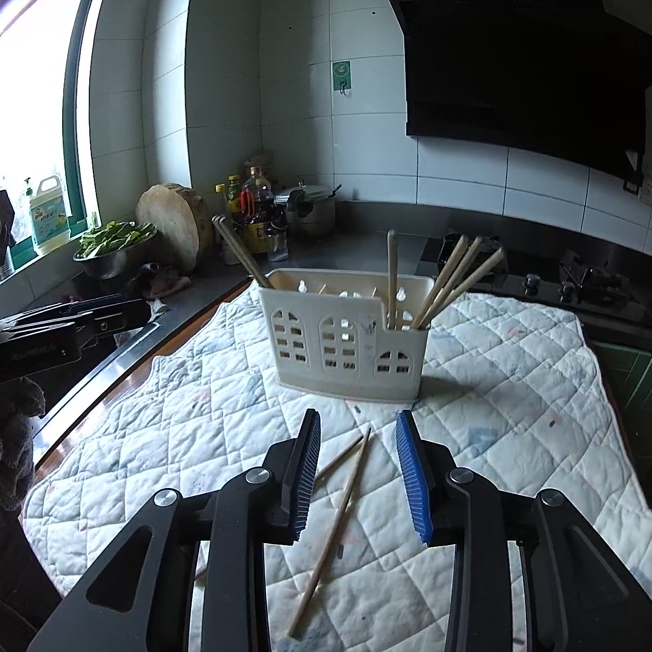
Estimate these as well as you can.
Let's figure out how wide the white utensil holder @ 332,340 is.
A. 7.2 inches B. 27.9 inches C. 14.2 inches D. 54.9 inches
A. 7.2 inches

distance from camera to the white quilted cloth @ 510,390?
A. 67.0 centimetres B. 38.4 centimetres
B. 38.4 centimetres

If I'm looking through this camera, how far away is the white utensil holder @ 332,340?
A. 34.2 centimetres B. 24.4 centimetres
A. 34.2 centimetres

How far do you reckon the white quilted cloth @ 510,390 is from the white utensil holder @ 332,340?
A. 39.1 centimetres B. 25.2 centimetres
B. 25.2 centimetres

